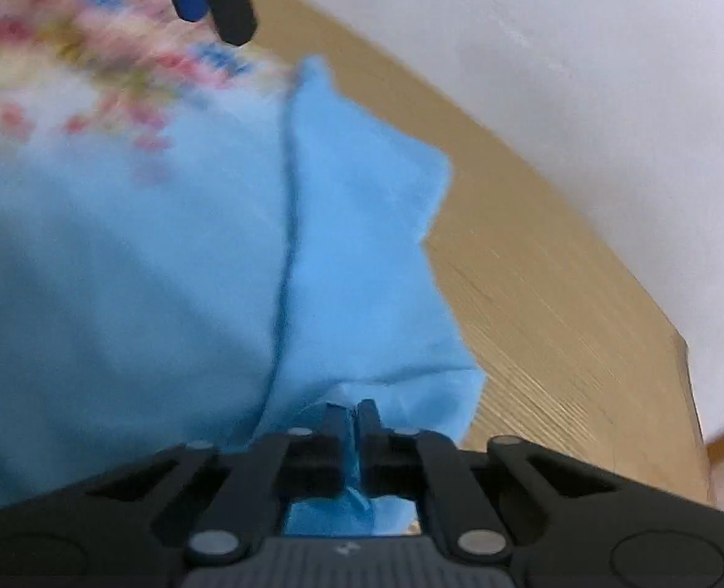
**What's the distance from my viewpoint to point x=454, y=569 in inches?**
2.1

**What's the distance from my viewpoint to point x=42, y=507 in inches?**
2.3

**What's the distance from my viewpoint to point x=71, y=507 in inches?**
2.4

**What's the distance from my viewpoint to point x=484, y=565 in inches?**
2.2

